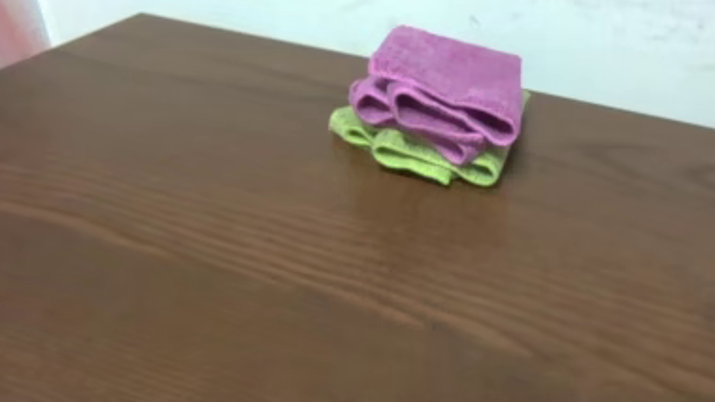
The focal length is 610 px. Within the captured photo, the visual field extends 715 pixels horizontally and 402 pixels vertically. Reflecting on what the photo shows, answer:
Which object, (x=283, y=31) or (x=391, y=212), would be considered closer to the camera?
(x=391, y=212)

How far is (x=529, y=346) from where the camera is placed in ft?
1.047

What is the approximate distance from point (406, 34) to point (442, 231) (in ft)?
0.612

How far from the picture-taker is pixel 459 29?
0.649 metres

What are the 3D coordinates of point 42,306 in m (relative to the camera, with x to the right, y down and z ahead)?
(-0.165, 0.057, 0.352)

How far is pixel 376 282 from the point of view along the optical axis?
365 millimetres

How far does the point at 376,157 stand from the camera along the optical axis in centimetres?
45.5

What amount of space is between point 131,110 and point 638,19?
1.522 feet

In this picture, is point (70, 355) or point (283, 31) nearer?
point (70, 355)

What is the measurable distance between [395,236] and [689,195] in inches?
9.43

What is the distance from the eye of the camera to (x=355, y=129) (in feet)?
1.607

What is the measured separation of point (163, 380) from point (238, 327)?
0.046 m

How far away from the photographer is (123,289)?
0.362m

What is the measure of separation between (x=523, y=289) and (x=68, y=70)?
47.1 cm

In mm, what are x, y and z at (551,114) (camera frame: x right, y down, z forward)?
(183, -82, 562)

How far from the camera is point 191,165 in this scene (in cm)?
47.5

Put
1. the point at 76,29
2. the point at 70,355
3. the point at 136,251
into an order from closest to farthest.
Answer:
the point at 70,355 → the point at 136,251 → the point at 76,29

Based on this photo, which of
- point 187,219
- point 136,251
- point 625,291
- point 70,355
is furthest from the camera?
point 187,219

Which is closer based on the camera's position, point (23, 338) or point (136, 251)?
point (23, 338)

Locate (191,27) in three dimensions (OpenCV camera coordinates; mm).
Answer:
(-176, -188, 721)

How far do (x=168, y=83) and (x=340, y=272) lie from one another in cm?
31.0

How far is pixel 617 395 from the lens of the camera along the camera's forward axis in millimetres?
289

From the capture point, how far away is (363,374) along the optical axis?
307 mm
